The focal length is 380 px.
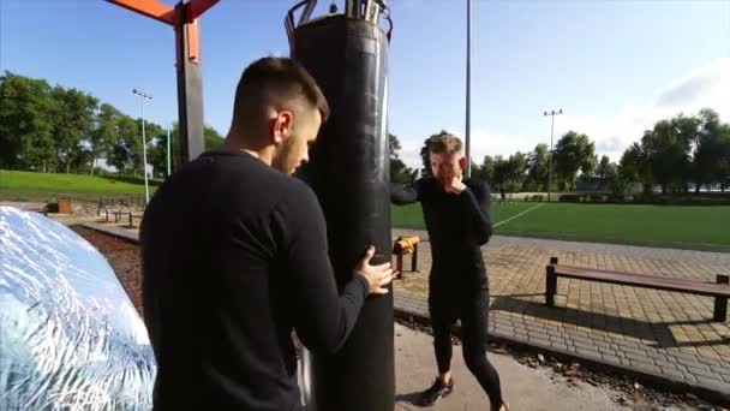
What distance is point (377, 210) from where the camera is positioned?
1738mm

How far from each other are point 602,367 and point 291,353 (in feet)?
12.2

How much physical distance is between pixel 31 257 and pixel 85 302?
0.34 metres

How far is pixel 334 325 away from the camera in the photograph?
1084 millimetres

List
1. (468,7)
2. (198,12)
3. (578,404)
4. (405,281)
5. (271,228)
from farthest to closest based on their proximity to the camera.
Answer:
(468,7)
(405,281)
(198,12)
(578,404)
(271,228)

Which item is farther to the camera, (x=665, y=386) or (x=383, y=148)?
(x=665, y=386)

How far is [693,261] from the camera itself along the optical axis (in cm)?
923

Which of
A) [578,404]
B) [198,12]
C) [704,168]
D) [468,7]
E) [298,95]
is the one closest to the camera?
[298,95]

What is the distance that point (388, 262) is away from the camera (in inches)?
69.2

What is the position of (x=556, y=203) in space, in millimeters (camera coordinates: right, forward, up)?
(21743, 43312, 204)

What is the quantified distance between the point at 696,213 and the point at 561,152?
47157mm

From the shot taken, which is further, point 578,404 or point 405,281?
point 405,281

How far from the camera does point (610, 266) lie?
862 centimetres

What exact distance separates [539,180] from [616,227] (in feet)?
201

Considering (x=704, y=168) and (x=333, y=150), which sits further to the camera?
(x=704, y=168)

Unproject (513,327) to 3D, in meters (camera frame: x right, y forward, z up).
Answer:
(1.83, 4.71, -1.50)

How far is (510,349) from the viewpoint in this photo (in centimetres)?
415

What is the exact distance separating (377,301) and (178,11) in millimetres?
5077

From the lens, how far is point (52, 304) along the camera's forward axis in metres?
1.82

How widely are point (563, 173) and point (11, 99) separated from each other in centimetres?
9453

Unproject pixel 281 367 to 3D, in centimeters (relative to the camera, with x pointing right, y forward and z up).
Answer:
(-24, 109, -46)

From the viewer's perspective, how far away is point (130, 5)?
4652mm

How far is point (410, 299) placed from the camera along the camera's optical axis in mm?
5848
